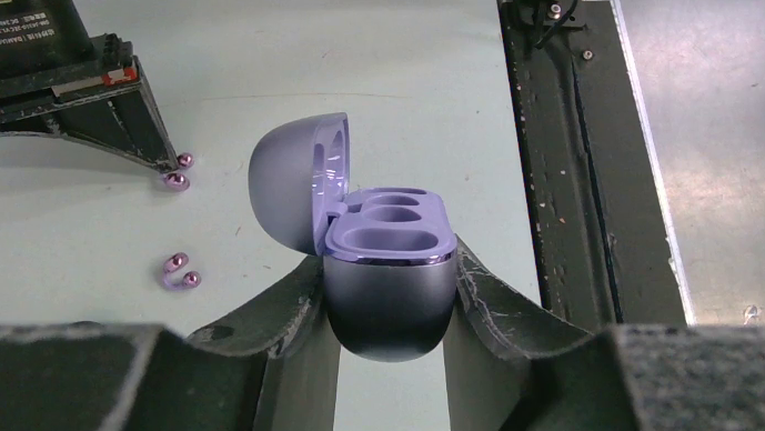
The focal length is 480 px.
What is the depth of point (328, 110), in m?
0.422
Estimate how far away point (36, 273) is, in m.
0.348
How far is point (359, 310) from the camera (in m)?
0.091
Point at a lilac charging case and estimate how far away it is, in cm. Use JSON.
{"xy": [379, 234], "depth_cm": 9.8}
